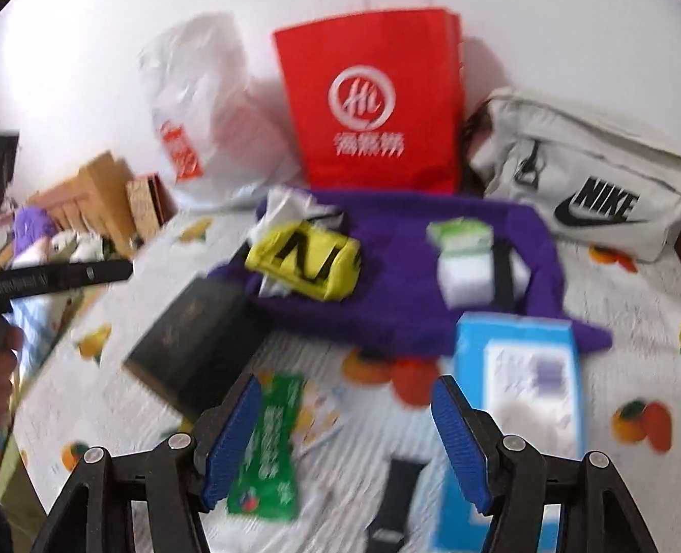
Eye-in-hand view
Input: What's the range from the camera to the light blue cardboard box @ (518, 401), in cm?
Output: The depth is 15.4 cm.
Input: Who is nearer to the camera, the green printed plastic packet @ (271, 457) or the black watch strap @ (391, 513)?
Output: The black watch strap is nearer the lens.
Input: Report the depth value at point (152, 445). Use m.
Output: I'd estimate 0.219 m.
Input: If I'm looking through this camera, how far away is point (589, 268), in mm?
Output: 297 mm.
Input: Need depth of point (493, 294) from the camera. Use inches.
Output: I'd estimate 9.6 in.
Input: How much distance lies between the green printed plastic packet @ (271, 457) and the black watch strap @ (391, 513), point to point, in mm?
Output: Straight line: 97 mm.
